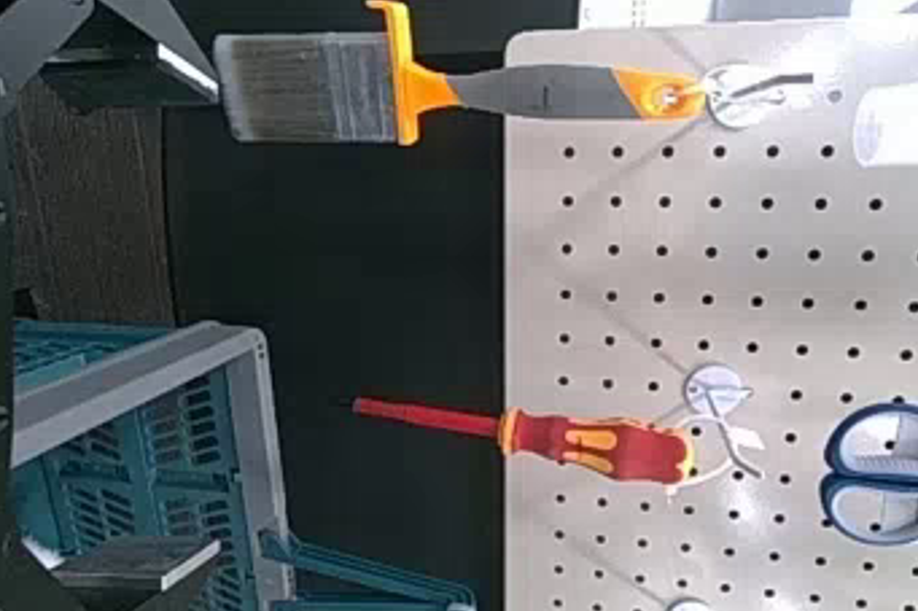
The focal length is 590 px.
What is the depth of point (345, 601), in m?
0.332
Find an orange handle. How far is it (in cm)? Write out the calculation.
Position in the image: (628, 450)
Edges: (499, 435), (691, 457)
Size in the image = sqrt((691 - 499)^2 + (457 - 435)^2) = 193 px
Real size ≈ 9.9 cm
Depth = focal length * real size / size in the image = 590 * 9.9 / 193 = 30.3 cm
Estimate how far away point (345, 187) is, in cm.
40.1
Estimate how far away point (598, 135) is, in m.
0.348
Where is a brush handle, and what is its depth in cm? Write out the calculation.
Position in the image: (534, 90)
Edges: (450, 88), (700, 95)
Size in the image = sqrt((700 - 450)^2 + (95 - 88)^2) = 250 px
Real size ≈ 11.5 cm
Depth = focal length * real size / size in the image = 590 * 11.5 / 250 = 27.1 cm
